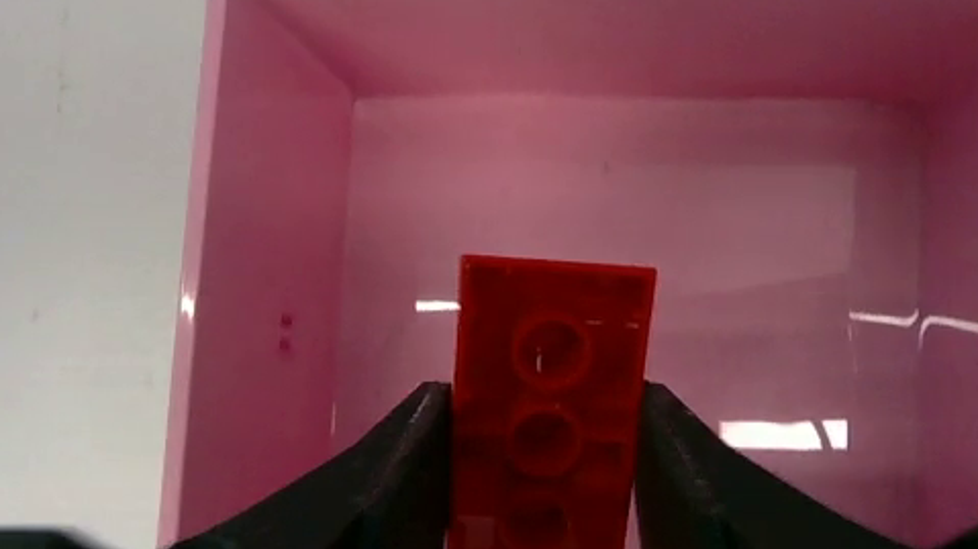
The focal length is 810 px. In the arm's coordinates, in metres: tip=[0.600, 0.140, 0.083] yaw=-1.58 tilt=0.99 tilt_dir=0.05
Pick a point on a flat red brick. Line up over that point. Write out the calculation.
Flat red brick: at (548, 425)
Spot straight below the gripper: (540, 400)
Error right in the image ≈ 0.003 m
Error up in the image ≈ -0.004 m
Image right, in the arm's axes = (cos(yaw), sin(yaw)) = (cos(-1.58), sin(-1.58)) = (-0.009, -1.000)
Image up, in the arm's axes = (-sin(yaw), cos(yaw)) = (1.000, -0.009)
Move = error right × image right + error up × image up = 0.003 × (-0.009, -1.000) + (-0.004) × (1.000, -0.009) = (-0.004, -0.003) m
New position = tip + move = (0.600, 0.140) + (-0.004, -0.003) = (0.596, 0.137) m
Distance to move = √((-0.004)² + (-0.003)²) = 0.005 m
Lined up to begin with (within 0.02 m)? 0.005 < 0.02, so yes
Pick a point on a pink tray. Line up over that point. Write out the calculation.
Pink tray: at (272, 211)
Spot straight below the gripper: (540, 400)
Error right in the image ≈ -0.063 m
Error up in the image ≈ 0.042 m
Image right, in the arm's axes = (cos(yaw), sin(yaw)) = (cos(-1.58), sin(-1.58)) = (-0.009, -1.000)
Image up, in the arm's axes = (-sin(yaw), cos(yaw)) = (1.000, -0.009)
Move = error right × image right + error up × image up = -0.063 × (-0.009, -1.000) + 0.042 × (1.000, -0.009) = (0.043, 0.063) m
New position = tip + move = (0.600, 0.140) + (0.043, 0.063) = (0.643, 0.203) m
Distance to move = √(0.043² + 0.063²) = 0.076 m
Lined up to begin with (within 0.02 m)? 0.076 ≥ 0.02, so no
